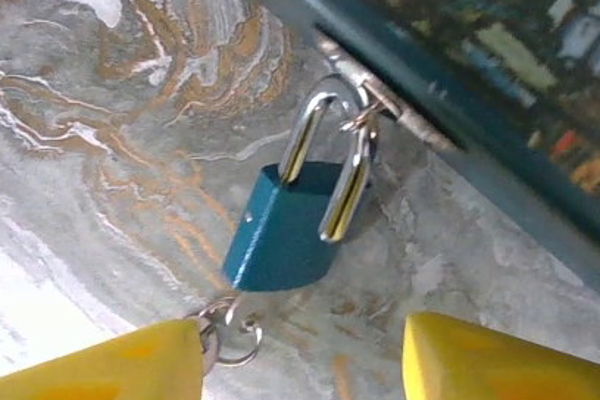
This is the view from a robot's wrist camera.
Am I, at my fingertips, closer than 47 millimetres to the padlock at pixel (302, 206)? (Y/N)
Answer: Y
